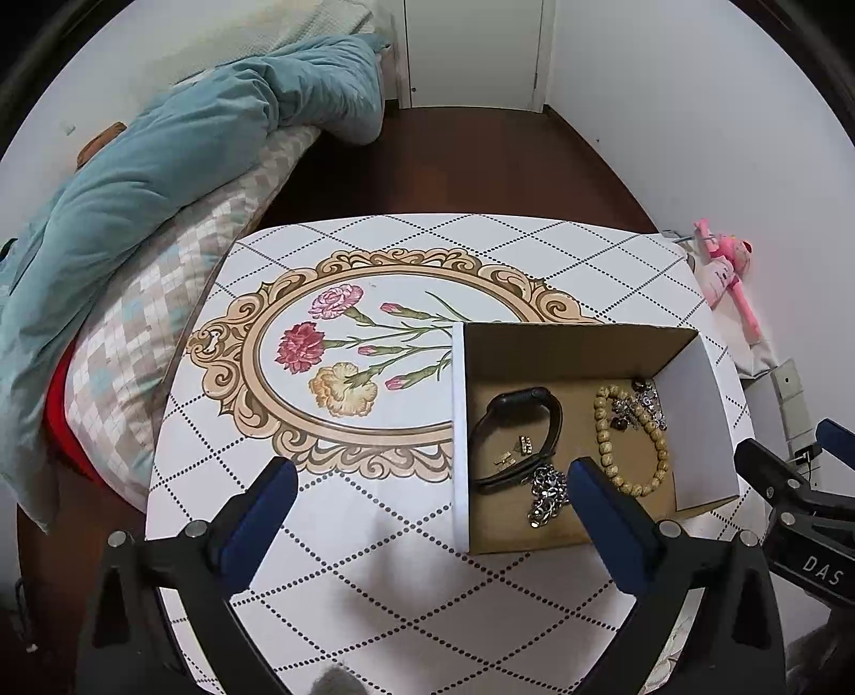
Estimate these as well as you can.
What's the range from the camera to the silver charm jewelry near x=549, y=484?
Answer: 0.191 meters
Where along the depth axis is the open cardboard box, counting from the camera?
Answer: 0.204 meters
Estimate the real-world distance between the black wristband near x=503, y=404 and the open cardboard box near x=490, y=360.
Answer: 0.030 meters
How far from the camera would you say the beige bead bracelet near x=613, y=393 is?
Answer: 0.215 meters
